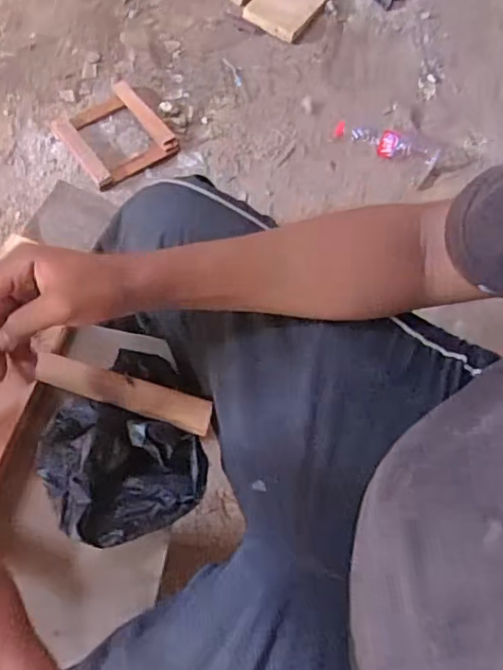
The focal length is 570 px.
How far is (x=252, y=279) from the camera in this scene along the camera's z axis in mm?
446

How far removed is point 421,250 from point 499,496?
207mm

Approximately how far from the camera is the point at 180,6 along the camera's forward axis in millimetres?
1412

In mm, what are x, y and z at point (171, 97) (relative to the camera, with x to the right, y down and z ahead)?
(-204, -593, 1333)

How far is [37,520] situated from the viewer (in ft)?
1.82

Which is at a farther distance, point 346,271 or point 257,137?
point 257,137

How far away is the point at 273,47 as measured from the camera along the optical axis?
4.527 feet

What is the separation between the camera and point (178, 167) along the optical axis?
125.3cm

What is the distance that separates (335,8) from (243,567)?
4.740 ft

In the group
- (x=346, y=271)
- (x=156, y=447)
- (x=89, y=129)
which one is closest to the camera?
(x=346, y=271)

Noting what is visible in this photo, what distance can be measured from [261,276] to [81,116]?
3.330ft

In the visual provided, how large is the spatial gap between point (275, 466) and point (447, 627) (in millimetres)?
184

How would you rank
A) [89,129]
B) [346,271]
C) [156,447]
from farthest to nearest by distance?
[89,129] → [156,447] → [346,271]

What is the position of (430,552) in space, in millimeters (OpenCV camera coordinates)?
(90, 112, 340)

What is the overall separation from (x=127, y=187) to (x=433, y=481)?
1023 mm

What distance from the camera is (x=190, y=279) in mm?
431

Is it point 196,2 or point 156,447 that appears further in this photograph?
point 196,2

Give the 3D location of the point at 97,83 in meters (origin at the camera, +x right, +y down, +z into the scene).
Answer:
(-0.384, -0.623, 1.291)

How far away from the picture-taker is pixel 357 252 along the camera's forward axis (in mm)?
460

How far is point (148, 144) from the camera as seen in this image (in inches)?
49.92

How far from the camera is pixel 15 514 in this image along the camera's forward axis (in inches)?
21.61

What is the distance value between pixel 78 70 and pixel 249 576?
4.109 ft

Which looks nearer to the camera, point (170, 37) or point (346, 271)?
point (346, 271)
